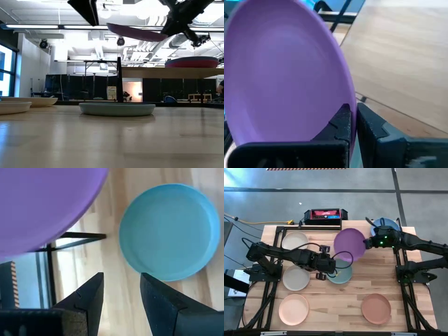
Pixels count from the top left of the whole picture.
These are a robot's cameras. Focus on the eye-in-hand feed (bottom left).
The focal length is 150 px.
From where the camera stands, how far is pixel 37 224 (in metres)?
0.14

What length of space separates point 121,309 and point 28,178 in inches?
12.18

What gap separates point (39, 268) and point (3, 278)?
3.089 ft

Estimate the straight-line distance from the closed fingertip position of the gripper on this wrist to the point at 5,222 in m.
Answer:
0.13

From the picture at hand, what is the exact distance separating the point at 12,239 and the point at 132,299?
0.891 ft

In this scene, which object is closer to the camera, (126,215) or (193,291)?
(193,291)

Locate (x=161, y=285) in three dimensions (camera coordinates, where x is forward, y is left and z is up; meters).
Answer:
(0.083, -0.027, -0.018)

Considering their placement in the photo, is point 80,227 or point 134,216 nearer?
point 134,216

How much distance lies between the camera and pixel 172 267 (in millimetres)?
295

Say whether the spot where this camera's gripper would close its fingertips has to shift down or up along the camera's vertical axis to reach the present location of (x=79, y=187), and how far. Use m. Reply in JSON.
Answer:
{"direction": "up", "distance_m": 0.080}

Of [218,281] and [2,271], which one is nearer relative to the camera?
[218,281]

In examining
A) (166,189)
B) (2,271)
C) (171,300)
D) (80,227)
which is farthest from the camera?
(2,271)

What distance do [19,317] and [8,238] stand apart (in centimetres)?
13.2

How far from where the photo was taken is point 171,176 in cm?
30.0

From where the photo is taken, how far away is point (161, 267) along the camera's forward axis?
30.6cm

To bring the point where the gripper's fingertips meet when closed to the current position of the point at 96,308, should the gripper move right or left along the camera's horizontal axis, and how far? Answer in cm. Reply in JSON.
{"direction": "left", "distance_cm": 1.7}

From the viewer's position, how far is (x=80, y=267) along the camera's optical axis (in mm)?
416

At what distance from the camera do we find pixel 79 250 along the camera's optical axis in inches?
16.49

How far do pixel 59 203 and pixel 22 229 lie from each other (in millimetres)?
43

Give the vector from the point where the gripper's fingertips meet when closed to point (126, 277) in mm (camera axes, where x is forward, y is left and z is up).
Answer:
(238, -25, -38)

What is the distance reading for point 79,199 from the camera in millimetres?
136

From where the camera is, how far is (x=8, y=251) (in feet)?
0.43

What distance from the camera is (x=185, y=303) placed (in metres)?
0.06

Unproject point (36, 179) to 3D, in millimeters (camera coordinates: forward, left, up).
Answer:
(152, 77, 74)

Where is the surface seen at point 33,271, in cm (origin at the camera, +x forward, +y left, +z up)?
(194.3, 101.7, -25.2)

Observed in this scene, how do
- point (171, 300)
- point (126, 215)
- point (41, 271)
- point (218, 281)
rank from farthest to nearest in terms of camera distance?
point (41, 271)
point (126, 215)
point (218, 281)
point (171, 300)

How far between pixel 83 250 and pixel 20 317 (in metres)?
0.38
